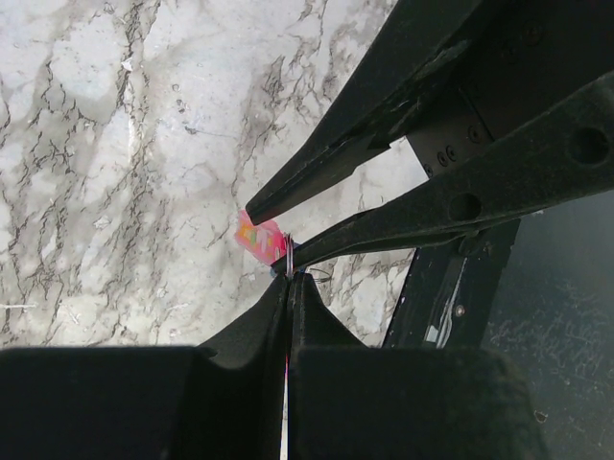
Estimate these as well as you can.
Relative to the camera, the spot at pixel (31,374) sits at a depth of thirty-two millimetres.
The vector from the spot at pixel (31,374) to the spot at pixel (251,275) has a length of two hundred ninety-four millimetres.
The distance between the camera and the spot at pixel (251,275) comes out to three hundred twenty-four millimetres.
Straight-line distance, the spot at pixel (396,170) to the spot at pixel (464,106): two hundred sixty-six millimetres.
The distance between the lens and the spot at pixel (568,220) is four hundred ninety-two millimetres.
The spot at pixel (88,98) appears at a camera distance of two hundred seventy-six millimetres.
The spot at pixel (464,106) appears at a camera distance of one hundred twenty-four millimetres.
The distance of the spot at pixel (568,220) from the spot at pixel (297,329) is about five hundred thirty-two millimetres.
